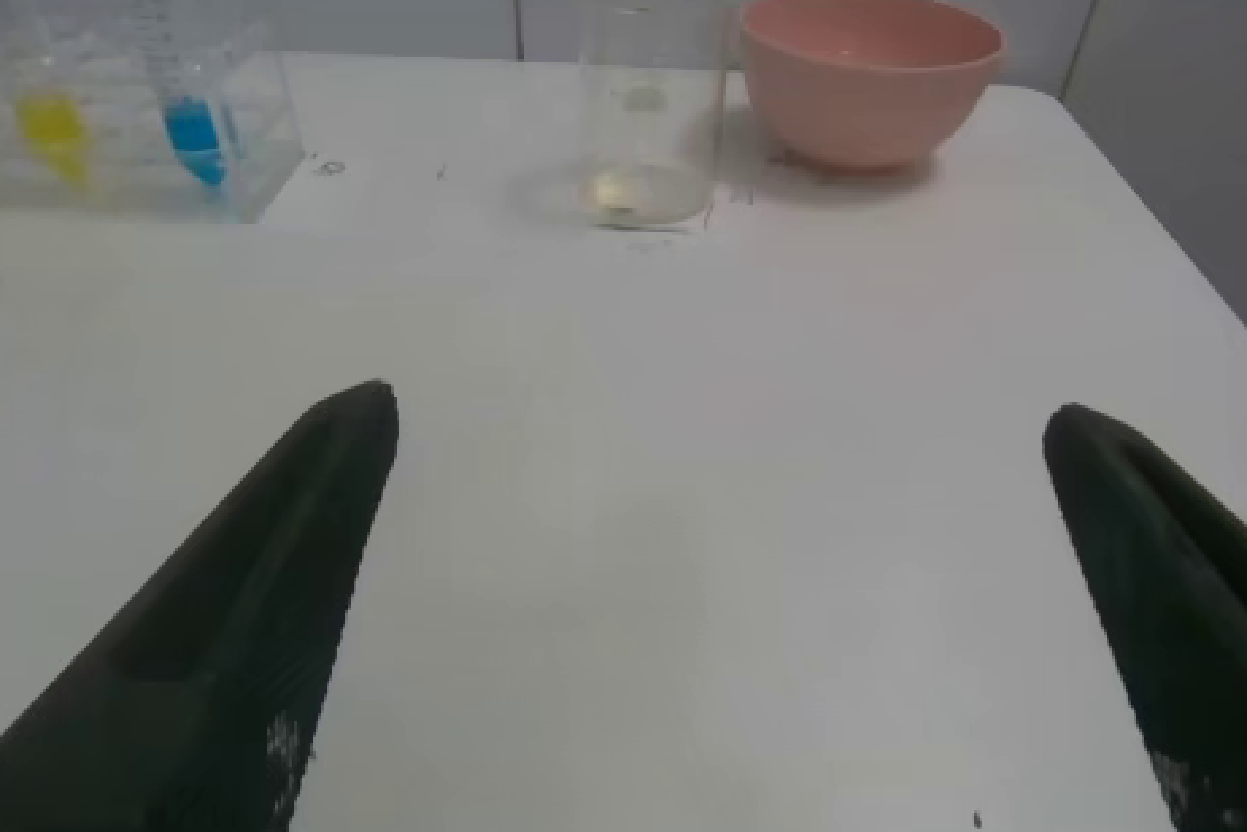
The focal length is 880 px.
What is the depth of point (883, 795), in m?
0.232
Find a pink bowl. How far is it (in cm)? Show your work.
Location: (873, 87)
Endpoints: (749, 79), (989, 79)
Span in the image = 989 − 749 = 240 px
True span ≈ 12.5 cm
Distance from the camera = focal length × true span / span in the image = 880 × 12.5 / 240 = 45.8 cm
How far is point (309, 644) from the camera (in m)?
0.089
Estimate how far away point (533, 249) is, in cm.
43.8
